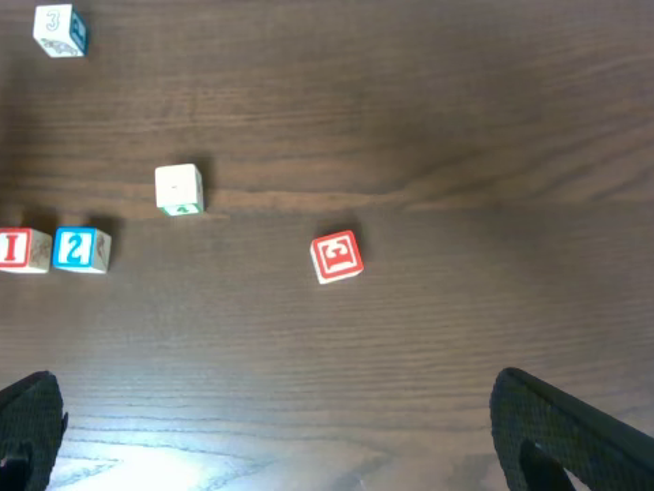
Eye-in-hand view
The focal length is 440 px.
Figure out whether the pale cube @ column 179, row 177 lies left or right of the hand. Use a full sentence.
To reach the pale cube @ column 179, row 177, the hand has to go left.
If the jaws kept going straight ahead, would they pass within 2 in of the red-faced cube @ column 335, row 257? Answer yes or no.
No
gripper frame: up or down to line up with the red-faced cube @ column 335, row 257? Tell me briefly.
You'd move down.
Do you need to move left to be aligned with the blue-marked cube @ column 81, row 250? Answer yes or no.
Yes
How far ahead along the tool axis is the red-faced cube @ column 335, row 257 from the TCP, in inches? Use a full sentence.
The forward distance from the fingertips along the gripper's pointing direction to the red-faced cube @ column 335, row 257 is 8.1 in.
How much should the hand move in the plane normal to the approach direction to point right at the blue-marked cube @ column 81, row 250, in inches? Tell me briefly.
It's 5.4 in left and 2.6 in down.
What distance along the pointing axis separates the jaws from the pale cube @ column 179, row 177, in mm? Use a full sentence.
The remaining forward travel before the fingers are even with the pale cube @ column 179, row 177 is 244 mm.
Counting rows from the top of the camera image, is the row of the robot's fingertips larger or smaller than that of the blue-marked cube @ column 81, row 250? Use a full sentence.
The row number is larger for the robot's fingertips.
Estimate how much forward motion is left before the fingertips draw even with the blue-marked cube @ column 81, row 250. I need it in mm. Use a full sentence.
The approach-axis offset between the TCP and the blue-marked cube @ column 81, row 250 is 215 mm.
